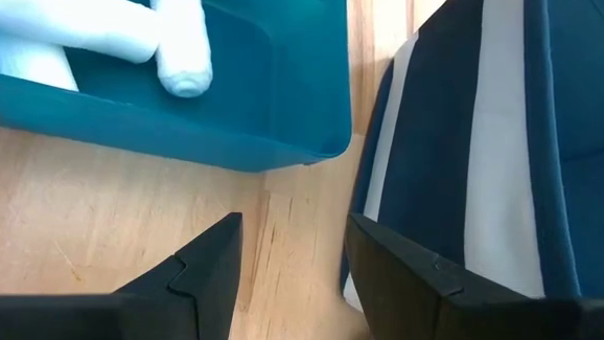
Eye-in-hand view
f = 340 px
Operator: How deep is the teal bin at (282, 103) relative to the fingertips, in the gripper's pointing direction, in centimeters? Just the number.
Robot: 13.1
